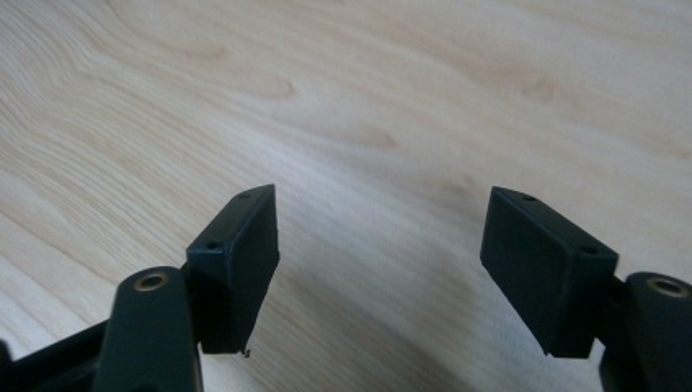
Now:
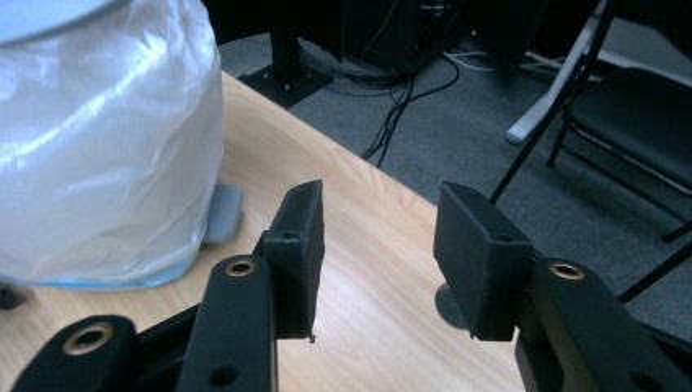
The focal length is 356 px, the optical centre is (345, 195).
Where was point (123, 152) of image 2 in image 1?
out of view
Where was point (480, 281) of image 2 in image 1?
on the gripper
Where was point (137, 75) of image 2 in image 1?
out of view
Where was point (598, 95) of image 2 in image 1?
out of view
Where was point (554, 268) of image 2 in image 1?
on the gripper
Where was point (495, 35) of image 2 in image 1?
out of view
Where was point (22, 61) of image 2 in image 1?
out of view
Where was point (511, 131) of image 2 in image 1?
out of view
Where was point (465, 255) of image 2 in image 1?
on the gripper
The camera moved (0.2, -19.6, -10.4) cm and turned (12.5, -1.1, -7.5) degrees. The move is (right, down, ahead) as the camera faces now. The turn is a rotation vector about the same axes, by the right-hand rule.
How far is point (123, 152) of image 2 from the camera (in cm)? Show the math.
In image 1: out of view, so can't triangulate
Depth ≈ 19.7 cm
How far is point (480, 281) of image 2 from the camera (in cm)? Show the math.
In image 1: it moves with the camera, so can't triangulate
Depth ≈ 7.7 cm
